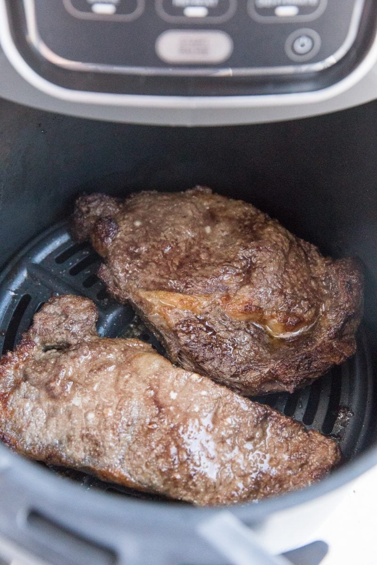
Which is at less depth: the power button icon seen at 302,45 or the spot at 119,227?
Answer:
the power button icon seen at 302,45
Which is the closer of the two, the control button seen at 193,46 or the browned steak seen at 225,286?
Answer:
the control button
Estimate how far from the lens the spot at 310,73 is. Give it in cm.
Answer:
30.8 cm
camera to the spot at 177,56 distance pls
Give it in cm.
Answer:
30.0 cm
Find the depth of the spot at 102,439. Give it in cm.
Answer:
38.3 cm
For the log: distance between the browned steak seen at 225,286 and the spot at 177,56, in cm?
Answer:
16.6 cm
